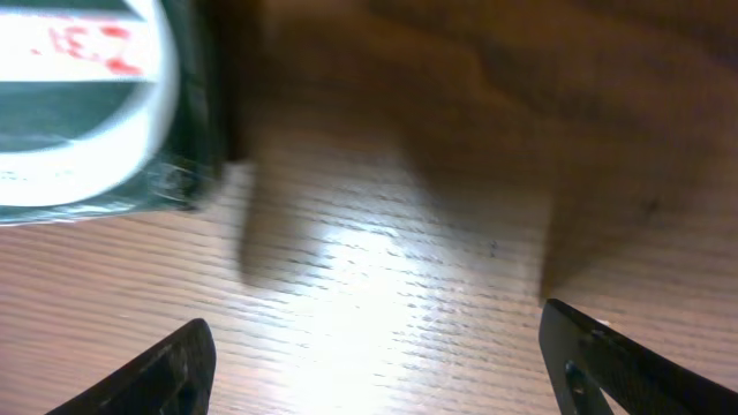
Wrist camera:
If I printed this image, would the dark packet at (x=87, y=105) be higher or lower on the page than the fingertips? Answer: Higher.
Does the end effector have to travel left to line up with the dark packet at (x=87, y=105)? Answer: Yes.
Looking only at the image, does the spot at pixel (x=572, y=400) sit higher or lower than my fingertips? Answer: Lower.
